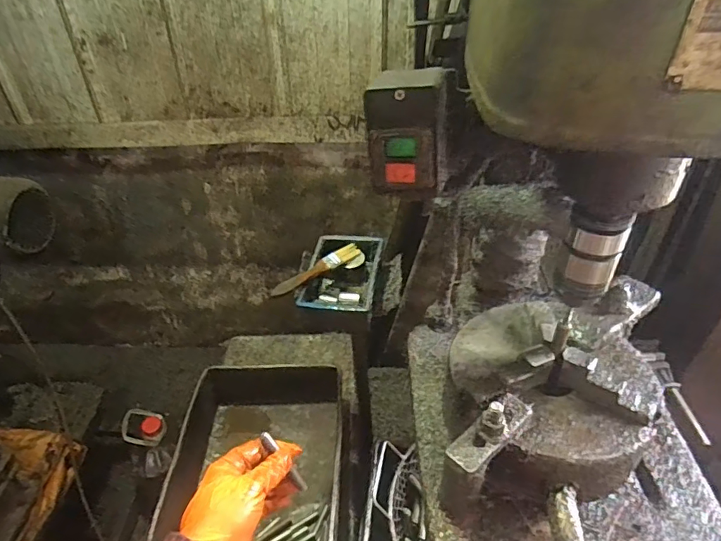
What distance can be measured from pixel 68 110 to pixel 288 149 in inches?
23.56

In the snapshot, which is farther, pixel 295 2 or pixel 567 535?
pixel 295 2

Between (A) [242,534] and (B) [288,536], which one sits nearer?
(A) [242,534]

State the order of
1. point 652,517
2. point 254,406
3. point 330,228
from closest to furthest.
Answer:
point 652,517
point 254,406
point 330,228

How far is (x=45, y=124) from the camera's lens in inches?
48.38

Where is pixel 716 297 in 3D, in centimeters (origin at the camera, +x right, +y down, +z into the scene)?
(73.3, 5.6, 108.6)

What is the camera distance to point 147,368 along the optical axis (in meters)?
2.000

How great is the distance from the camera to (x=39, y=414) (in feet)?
3.982

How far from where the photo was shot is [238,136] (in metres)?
1.294

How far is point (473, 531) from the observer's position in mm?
461

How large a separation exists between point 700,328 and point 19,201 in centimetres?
146.3

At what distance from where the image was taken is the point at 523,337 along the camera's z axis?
55.2cm

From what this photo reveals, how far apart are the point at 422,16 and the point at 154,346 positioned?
1.769 metres

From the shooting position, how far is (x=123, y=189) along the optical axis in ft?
4.778

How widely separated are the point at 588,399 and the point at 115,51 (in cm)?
124.4

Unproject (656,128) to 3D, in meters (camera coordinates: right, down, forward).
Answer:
(0.144, -0.069, 0.253)

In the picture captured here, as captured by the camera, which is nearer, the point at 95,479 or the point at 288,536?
the point at 288,536

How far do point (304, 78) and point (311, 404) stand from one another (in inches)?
30.05

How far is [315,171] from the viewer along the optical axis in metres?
1.383

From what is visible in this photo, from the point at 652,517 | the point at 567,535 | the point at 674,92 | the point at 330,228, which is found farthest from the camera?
the point at 330,228

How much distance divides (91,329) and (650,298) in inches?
76.83

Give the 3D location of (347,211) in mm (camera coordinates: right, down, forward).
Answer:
(-46, -177, 1469)

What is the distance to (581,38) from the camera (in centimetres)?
23.8
